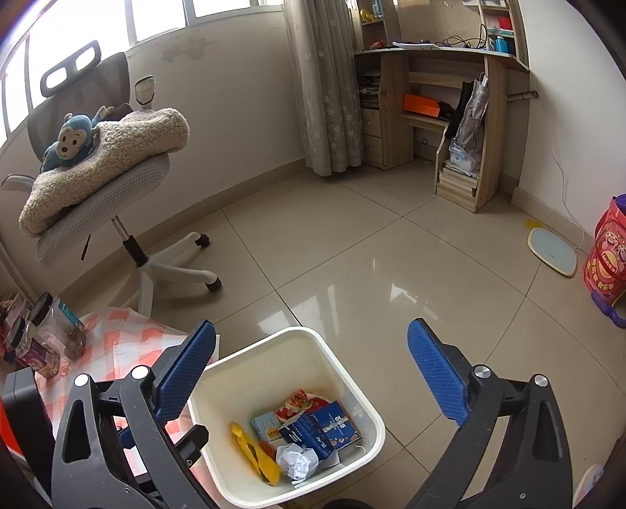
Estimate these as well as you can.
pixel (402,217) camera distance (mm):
960
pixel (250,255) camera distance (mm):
929
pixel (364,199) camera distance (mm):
1105
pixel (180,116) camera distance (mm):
459
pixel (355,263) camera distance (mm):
809
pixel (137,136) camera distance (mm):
394
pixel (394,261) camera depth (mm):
786
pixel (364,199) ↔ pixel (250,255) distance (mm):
582
